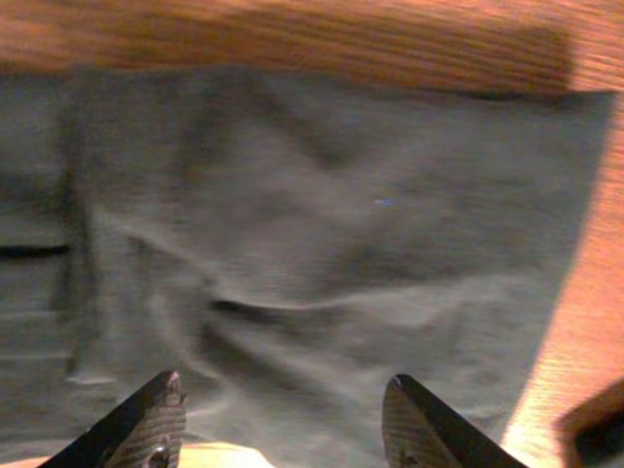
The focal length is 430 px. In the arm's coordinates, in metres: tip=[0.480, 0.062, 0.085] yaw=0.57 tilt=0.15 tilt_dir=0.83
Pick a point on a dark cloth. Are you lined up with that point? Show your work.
Dark cloth: at (290, 234)
Going straight down, the gripper lands at: (256, 264)
Gap right in the image ≈ 0.013 m
Gap up in the image ≈ 0.011 m
Image right, in the arm's axes = (cos(yaw), sin(yaw)) = (cos(0.57), sin(0.57)) = (0.842, 0.540)
Image up, in the arm's axes = (-sin(yaw), cos(yaw)) = (-0.540, 0.842)
Move = gap right · image right + gap up · image up = 0.013 · (0.842, 0.540) + 0.011 · (-0.540, 0.842) = (0.005, 0.016) m
New position = tip + move = (0.480, 0.062) + (0.005, 0.016) = (0.485, 0.078) m
Distance to move = √(0.005² + 0.016²) = 0.017 m
Lined up (within 0.02 m)? 0.017 < 0.02, so yes
